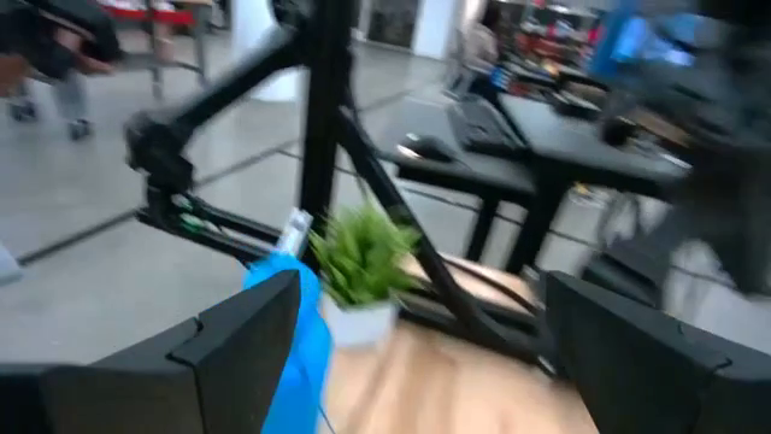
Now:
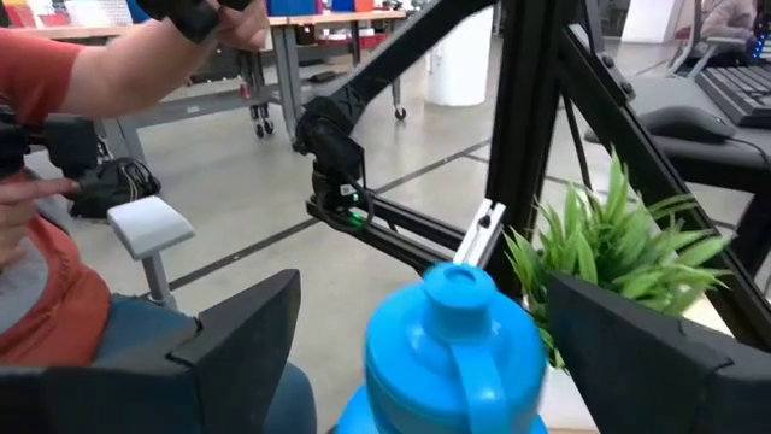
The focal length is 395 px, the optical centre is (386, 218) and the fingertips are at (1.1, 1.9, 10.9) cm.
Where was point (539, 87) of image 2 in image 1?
[326, 140]
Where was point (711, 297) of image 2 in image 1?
[421, 262]
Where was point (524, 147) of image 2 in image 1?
[320, 177]
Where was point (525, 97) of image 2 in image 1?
[319, 146]
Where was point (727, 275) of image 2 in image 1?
[423, 249]
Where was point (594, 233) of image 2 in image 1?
[358, 230]
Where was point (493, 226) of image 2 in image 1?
[301, 228]
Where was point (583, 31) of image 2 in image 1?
[348, 109]
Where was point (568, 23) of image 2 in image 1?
[339, 103]
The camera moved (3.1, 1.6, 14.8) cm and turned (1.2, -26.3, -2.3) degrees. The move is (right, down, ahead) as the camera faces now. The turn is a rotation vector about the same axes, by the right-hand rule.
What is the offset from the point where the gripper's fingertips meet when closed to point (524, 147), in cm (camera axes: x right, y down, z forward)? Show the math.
Match in image 1: (320, 177)
Lens distortion: small
Corrected for the turn = (320, 177) rotated by (-1.2, 26.3, 2.3) degrees = (507, 185)
Shift in y = 185 - 147 = 38 px
Pixels from centre = 185 - 218 = -33 px
Depth = (focal length * move down - pixels from centre * move ahead) / shift = (395 * 1.6 - (-33) * 14.8) / 38 = (632 - (-488.4)) / 38 = 1120.4 / 38 = 29.5 cm
Right of the camera = (x - centre x) * depth / focal length = (524 - 386) * 29.5 / 395 = 10.3 cm
Down from the camera = (y - centre y) * depth / focal length = (147 - 218) * 29.5 / 395 = -5.3 cm
From the fingertips = (right, down, depth) - fingertips = (10.3, -5.3, 29.5) - (1.1, 1.9, 10.9) = (9.2, -7.2, 18.6) cm
Would the fingertips close on that exact spot? no
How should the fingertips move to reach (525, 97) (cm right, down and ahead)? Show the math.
Match in image 1: (319, 146)
Lens distortion: small
Corrected for the turn = (319, 146) rotated by (-1.2, 26.3, 2.3) degrees = (507, 154)
Shift in y = 154 - 97 = 57 px
Pixels from centre = 154 - 218 = -64 px
Depth = (focal length * move down - pixels from centre * move ahead) / shift = (395 * 1.6 - (-64) * 14.8) / 57 = (632 - (-947.2)) / 57 = 1579.2 / 57 = 27.7 cm
Right of the camera = (x - centre x) * depth / focal length = (525 - 386) * 27.7 / 395 = 9.7 cm
Down from the camera = (y - centre y) * depth / focal length = (97 - 218) * 27.7 / 395 = -8.5 cm
From the fingertips = (right, down, depth) - fingertips = (9.7, -8.5, 27.7) - (1.1, 1.9, 10.9) = (8.6, -10.4, 16.8) cm
Would the fingertips close on that exact spot? no
